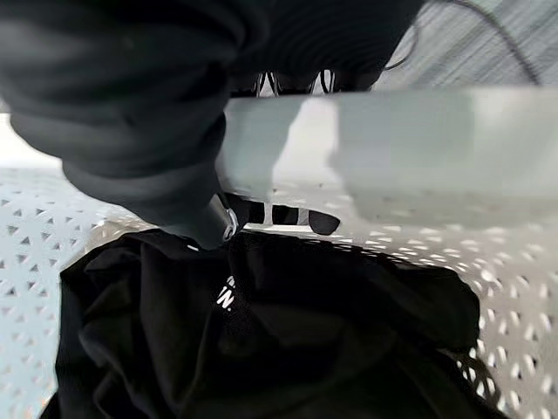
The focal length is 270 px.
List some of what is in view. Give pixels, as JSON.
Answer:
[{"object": "black garment", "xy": [262, 350]}]

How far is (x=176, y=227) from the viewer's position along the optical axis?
79 millimetres

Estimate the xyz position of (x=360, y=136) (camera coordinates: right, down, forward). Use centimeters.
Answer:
(2.1, -1.9, 6.2)

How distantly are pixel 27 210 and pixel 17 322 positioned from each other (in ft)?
0.262

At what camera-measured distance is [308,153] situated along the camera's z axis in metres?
0.066

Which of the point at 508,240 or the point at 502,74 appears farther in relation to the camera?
the point at 502,74

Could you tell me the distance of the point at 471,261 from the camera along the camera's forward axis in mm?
114

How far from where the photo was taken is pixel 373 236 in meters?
0.113

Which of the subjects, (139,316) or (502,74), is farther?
(502,74)

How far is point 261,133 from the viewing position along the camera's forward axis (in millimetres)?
69

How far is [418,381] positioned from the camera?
4.49 inches

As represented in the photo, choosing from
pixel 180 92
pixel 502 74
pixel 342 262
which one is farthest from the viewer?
pixel 502 74

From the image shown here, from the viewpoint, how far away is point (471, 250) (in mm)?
101

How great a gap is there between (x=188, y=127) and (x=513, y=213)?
0.075 metres

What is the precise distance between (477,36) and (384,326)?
65.7cm

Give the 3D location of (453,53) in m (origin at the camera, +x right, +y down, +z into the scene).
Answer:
(0.363, -0.326, 0.531)

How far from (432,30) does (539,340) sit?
65.8 centimetres

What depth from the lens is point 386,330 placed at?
0.126 m
